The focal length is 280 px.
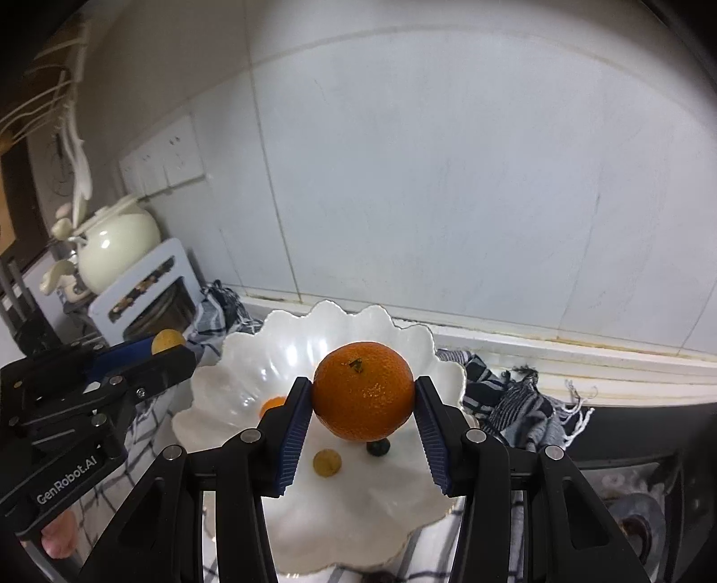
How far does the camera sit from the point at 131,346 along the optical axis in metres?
0.110

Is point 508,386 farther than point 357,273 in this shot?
No

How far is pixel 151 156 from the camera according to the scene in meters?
0.282

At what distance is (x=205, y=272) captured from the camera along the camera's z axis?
16.32 inches

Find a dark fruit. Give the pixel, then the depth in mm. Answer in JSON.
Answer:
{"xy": [377, 447], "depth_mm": 236}

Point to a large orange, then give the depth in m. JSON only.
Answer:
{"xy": [363, 396], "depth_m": 0.101}

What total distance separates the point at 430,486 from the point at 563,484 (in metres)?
0.168

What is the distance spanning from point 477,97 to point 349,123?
0.376 feet

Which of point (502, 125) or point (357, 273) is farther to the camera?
point (357, 273)

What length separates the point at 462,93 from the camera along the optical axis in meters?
0.161

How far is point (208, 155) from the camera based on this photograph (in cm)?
26.8

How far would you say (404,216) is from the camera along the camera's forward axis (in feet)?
0.831

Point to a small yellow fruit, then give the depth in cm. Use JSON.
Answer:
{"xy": [326, 463], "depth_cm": 21.9}

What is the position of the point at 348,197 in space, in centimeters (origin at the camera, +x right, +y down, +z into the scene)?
(-1.4, -11.0, 25.9)

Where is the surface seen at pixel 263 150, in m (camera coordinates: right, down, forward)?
(-0.106, -0.170, 0.247)

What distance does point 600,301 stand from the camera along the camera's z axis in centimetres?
22.2

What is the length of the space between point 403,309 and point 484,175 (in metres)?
0.180

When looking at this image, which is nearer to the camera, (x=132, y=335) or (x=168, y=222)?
(x=132, y=335)

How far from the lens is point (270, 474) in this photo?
0.064 metres

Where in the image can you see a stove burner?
(636, 522)

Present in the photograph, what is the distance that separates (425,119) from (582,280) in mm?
220
